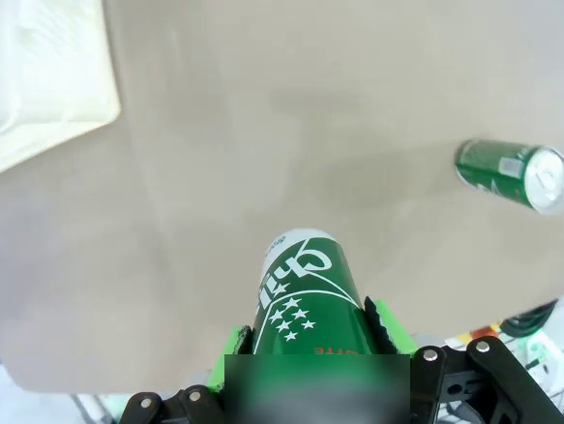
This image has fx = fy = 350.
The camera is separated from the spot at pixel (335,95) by 33.4 centimeters.
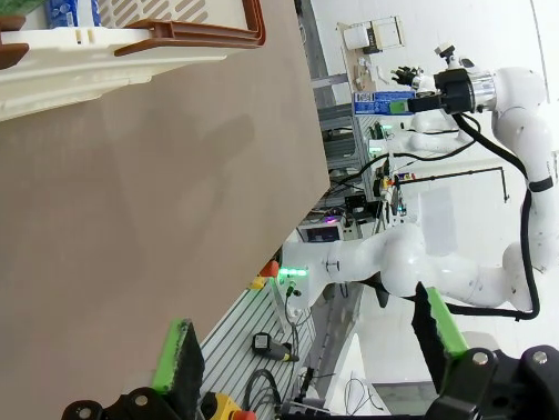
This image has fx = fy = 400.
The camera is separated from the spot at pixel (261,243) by 73.8 centimeters.
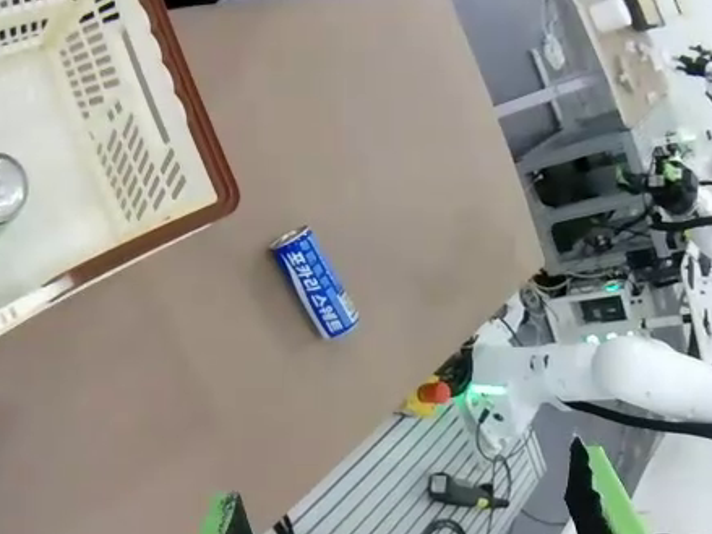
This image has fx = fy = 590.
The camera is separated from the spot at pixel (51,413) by 48.4 centimeters.
